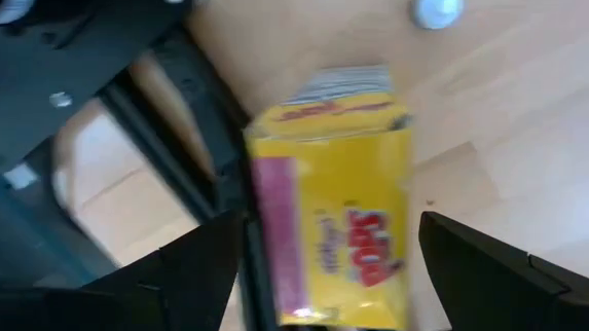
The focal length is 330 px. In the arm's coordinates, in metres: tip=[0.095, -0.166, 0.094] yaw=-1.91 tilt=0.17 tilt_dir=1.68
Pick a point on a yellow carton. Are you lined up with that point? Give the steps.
Yellow carton: pixel (335, 220)
Going straight down, the gripper lands at: (329, 224)
Gap right in the image ≈ 0.003 m
Gap up in the image ≈ 0.013 m
Image right, in the arm's axes = (cos(yaw), sin(yaw)) = (cos(-1.91), sin(-1.91)) = (-0.333, -0.943)
Image up, in the arm's axes = (-sin(yaw), cos(yaw)) = (0.943, -0.333)
Move = gap right × image right + gap up × image up = 0.003 × (-0.333, -0.943) + 0.013 × (0.943, -0.333) = (0.011, -0.007) m
Goal = tip + move = (0.095, -0.166) + (0.011, -0.007) = (0.106, -0.173) m
Distance to move = √(0.011² + (-0.007)²) = 0.013 m
Lined up (within 0.02 m)? 0.013 < 0.02, so yes
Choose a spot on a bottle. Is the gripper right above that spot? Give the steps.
Bottle: pixel (437, 6)
Going straight down, the gripper lands at: (329, 224)
Gap right in the image ≈ 0.039 m
Gap up in the image ≈ 0.067 m
Image right, in the arm's axes = (cos(yaw), sin(yaw)) = (cos(-1.91), sin(-1.91)) = (-0.333, -0.943)
Image up, in the arm's axes = (-sin(yaw), cos(yaw)) = (0.943, -0.333)
Move = gap right × image right + gap up × image up = 0.039 × (-0.333, -0.943) + 0.067 × (0.943, -0.333) = (0.050, -0.059) m
Goal = tip + move = (0.095, -0.166) + (0.050, -0.059) = (0.145, -0.225) m
Distance to move = √(0.050² + (-0.059)²) = 0.077 m
Lined up (within 0.02 m)? 0.077 ≥ 0.02, so no
